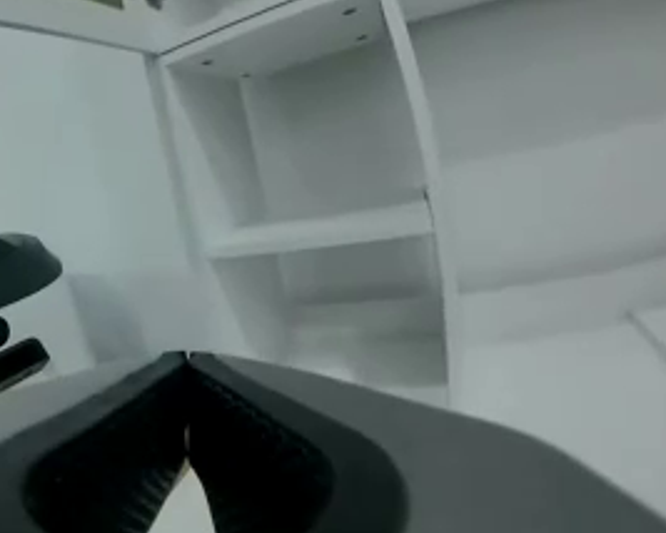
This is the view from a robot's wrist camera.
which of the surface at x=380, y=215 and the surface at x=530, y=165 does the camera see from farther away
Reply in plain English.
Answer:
Out of the surface at x=380, y=215 and the surface at x=530, y=165, the one further from the camera is the surface at x=530, y=165.
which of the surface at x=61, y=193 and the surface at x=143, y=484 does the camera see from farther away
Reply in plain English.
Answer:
Out of the surface at x=61, y=193 and the surface at x=143, y=484, the one further from the camera is the surface at x=61, y=193.
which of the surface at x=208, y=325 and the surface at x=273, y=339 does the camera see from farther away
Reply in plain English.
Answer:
Out of the surface at x=208, y=325 and the surface at x=273, y=339, the one further from the camera is the surface at x=273, y=339.
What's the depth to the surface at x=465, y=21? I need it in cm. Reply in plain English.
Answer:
The surface at x=465, y=21 has a depth from the camera of 53.4 cm.
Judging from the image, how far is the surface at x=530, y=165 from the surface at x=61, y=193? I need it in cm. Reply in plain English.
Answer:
The estimated distance from the surface at x=61, y=193 to the surface at x=530, y=165 is 105.9 cm.
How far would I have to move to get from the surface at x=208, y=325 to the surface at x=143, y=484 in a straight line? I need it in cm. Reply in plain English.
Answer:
The estimated distance from the surface at x=143, y=484 to the surface at x=208, y=325 is 40.3 cm.
